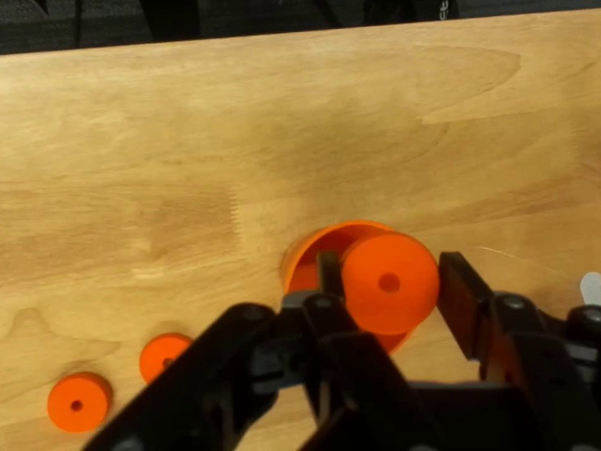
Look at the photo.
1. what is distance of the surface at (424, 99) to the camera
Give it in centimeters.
around 32.9 cm
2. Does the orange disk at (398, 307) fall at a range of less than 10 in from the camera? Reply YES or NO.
YES
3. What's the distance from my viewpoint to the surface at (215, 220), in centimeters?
around 30.6 cm
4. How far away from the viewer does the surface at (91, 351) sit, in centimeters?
around 29.6 cm
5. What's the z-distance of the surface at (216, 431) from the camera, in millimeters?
around 91 mm
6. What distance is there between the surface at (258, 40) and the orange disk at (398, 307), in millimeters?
around 217 mm
